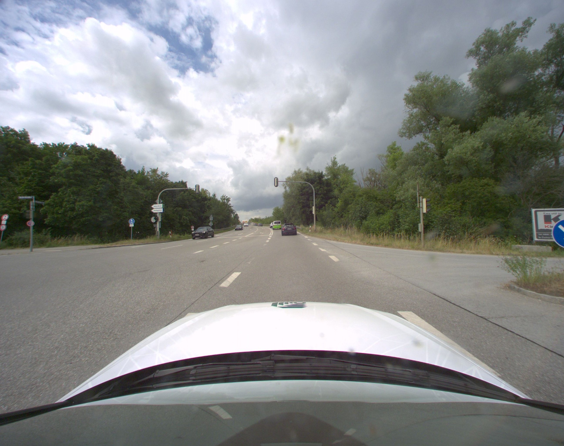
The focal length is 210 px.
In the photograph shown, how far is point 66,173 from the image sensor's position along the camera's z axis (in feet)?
73.0

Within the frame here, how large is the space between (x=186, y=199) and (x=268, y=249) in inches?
1747

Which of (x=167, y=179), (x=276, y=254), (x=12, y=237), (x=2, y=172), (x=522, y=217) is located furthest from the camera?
(x=167, y=179)

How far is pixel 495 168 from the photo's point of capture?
1739 cm

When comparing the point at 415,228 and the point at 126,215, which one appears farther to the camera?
the point at 126,215

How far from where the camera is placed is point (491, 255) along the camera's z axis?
410 inches

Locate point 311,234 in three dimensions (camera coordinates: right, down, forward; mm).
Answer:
(2624, 1256, 21735)

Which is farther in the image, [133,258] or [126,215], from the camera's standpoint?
[126,215]

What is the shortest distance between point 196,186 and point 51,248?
1366cm

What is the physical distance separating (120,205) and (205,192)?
149 ft

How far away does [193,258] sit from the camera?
943 centimetres

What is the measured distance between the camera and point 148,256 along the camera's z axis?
1087 centimetres

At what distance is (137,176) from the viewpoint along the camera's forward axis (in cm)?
4130

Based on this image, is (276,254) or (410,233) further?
(410,233)

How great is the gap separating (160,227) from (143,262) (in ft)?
124

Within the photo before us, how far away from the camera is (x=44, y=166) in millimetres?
25484

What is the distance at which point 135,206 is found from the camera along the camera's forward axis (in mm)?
34677

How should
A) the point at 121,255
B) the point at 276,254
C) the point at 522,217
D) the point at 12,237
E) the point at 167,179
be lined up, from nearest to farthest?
the point at 276,254 → the point at 121,255 → the point at 522,217 → the point at 12,237 → the point at 167,179

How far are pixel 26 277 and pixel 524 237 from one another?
81.4 ft

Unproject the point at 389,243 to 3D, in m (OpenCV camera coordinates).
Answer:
(6.68, 1.37, 13.67)

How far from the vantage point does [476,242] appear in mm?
13277

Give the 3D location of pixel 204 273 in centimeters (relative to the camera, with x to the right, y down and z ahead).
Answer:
(-251, 158, 647)

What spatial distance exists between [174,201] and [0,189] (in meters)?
25.0
